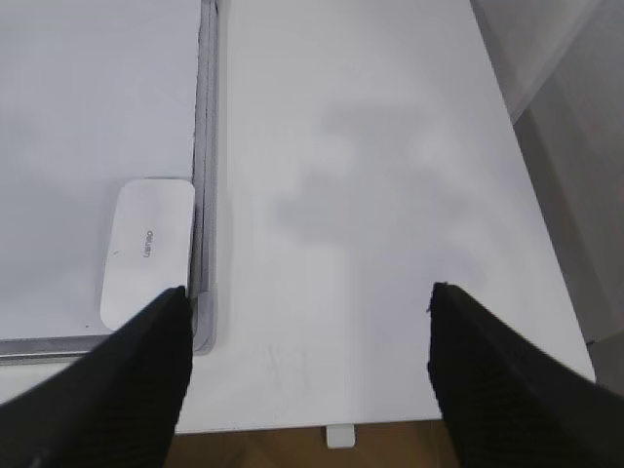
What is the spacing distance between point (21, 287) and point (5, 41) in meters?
0.288

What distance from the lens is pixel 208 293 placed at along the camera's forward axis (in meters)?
0.386

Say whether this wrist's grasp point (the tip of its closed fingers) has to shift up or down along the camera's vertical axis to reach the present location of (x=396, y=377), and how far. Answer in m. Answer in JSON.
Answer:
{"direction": "down", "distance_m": 0.104}

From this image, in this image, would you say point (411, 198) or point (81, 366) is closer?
point (81, 366)

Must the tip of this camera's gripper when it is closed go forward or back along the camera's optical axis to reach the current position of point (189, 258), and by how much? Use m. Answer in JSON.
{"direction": "forward", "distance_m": 0.254}

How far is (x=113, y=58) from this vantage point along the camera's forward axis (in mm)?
511

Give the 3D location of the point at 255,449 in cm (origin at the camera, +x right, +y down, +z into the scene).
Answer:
(-5.1, 20.5, 42.2)

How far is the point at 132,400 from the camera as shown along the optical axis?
8.4cm

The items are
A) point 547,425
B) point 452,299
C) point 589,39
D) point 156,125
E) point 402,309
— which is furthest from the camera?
point 589,39

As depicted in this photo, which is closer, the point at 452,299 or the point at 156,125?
the point at 452,299

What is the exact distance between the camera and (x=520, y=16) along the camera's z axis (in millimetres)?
741

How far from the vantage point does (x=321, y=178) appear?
0.466 metres

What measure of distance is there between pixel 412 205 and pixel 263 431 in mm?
239

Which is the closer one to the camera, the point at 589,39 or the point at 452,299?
the point at 452,299

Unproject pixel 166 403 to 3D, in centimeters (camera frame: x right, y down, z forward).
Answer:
(-3.1, 3.9, 10.2)

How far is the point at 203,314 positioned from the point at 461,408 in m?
0.301

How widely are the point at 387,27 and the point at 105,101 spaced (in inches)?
12.90

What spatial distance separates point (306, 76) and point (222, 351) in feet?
1.000

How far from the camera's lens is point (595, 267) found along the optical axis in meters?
0.705

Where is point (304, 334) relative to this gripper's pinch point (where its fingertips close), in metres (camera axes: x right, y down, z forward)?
(-0.007, 0.073, 0.274)

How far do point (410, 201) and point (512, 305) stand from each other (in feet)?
0.423

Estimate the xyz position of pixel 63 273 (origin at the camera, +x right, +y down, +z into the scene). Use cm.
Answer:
(-20.6, 4.7, 39.6)

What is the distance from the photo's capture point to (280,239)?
432mm

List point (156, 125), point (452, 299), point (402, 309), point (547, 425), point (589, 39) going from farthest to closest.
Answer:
point (589, 39) > point (156, 125) > point (402, 309) > point (452, 299) > point (547, 425)

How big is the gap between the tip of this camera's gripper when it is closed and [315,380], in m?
0.279

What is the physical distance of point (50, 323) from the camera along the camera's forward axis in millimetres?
376

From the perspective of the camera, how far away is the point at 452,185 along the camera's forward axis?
0.474 metres
